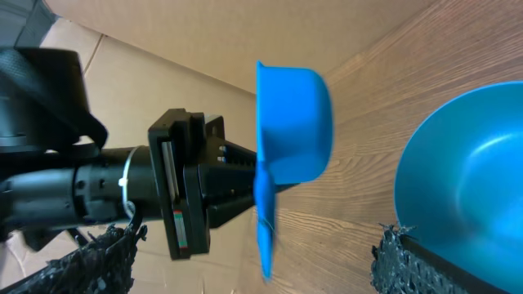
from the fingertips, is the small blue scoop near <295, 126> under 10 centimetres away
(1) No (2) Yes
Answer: (2)
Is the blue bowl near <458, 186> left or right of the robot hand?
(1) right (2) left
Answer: (1)
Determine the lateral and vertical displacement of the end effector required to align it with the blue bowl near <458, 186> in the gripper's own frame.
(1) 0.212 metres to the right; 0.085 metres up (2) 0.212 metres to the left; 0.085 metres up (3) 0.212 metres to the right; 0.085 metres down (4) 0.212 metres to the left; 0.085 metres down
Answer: (3)
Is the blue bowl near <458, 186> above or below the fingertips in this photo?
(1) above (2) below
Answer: (1)
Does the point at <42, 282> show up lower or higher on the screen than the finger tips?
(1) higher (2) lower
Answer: (2)
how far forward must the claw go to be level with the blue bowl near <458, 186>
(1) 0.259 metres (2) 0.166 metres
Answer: (2)
